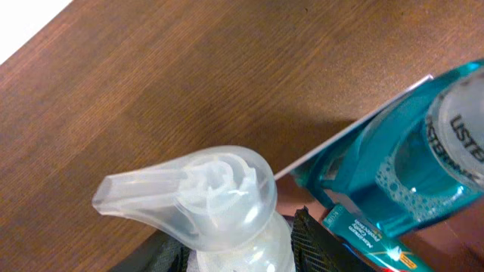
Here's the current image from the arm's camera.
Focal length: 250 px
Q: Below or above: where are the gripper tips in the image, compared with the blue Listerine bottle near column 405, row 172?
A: below
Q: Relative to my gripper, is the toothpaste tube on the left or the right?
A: right
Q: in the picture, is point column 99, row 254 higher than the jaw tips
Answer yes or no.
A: no
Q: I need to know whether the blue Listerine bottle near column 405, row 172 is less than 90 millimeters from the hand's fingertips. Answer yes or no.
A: yes
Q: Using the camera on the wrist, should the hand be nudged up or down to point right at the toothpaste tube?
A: down
